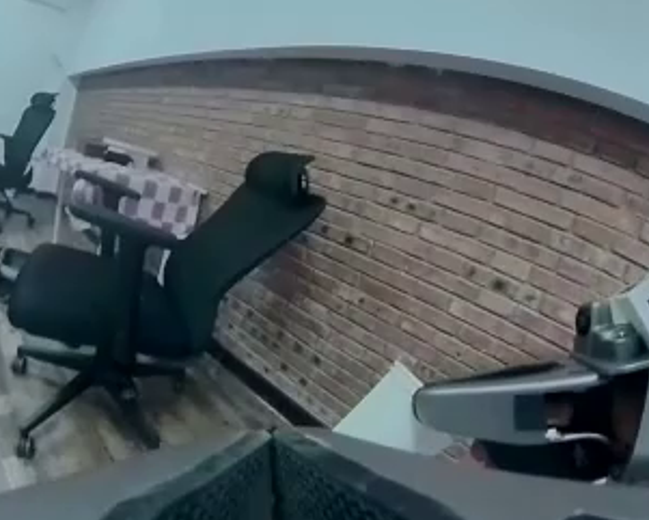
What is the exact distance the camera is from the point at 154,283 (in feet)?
3.48

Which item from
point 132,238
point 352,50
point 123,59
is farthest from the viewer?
point 123,59

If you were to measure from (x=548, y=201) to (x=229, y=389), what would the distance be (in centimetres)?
136.1

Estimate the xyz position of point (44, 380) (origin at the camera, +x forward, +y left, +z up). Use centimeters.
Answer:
(85.7, 98.5, -43.8)

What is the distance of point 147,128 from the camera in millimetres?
1872

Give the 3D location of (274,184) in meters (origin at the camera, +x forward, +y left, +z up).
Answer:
(1.032, 0.156, 0.246)

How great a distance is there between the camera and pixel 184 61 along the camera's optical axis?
64.15 inches

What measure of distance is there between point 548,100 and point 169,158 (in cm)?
180.9

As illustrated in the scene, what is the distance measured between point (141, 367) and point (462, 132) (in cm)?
135.4

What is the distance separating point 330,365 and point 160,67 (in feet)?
6.94

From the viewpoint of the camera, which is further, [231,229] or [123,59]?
[123,59]

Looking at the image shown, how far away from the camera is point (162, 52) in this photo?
159.2 centimetres

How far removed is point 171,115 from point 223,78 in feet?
1.51

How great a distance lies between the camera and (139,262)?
614 millimetres

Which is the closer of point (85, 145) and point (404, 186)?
point (404, 186)

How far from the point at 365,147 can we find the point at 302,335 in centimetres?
74.3

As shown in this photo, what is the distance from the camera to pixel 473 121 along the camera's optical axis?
3.185 feet

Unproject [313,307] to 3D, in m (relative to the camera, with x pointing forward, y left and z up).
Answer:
(1.237, 0.039, -0.181)

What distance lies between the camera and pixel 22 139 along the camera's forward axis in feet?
6.06

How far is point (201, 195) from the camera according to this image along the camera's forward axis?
1.52m

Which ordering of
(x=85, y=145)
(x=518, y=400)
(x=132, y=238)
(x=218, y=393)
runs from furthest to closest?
(x=85, y=145)
(x=218, y=393)
(x=132, y=238)
(x=518, y=400)

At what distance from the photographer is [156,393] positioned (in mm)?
1091

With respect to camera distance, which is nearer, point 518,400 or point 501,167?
point 518,400
